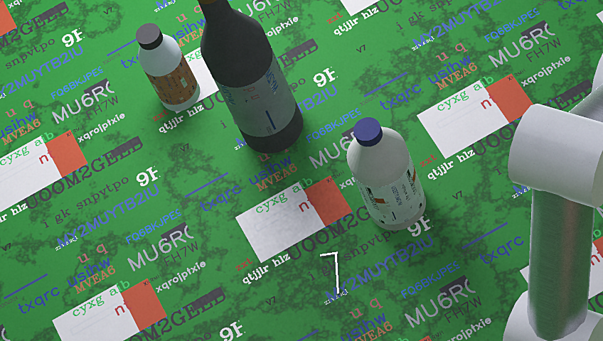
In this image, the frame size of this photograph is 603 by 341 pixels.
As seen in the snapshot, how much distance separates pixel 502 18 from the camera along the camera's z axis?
2.32 m

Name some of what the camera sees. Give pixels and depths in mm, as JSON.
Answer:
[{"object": "hex key", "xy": [336, 268], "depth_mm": 2195}]

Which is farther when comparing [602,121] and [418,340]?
[418,340]

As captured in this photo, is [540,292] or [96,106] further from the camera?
[96,106]

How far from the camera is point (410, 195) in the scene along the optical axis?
2159mm

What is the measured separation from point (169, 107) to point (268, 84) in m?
0.21

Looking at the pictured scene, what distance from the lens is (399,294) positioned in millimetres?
2164

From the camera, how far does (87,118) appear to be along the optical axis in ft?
7.84

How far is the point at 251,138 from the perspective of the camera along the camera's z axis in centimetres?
227.9

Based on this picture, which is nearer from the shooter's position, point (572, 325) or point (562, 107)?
point (572, 325)

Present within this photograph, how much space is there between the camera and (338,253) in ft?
7.24

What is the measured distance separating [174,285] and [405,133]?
327mm

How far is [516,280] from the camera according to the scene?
2138 mm

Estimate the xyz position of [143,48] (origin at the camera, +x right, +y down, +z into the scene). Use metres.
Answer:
(-0.186, -0.144, 2.266)

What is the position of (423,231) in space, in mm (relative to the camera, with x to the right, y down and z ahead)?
(140, 71, 2196)

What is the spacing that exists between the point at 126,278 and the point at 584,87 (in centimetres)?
58.3

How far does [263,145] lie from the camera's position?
2283mm

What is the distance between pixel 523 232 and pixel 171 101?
0.47m
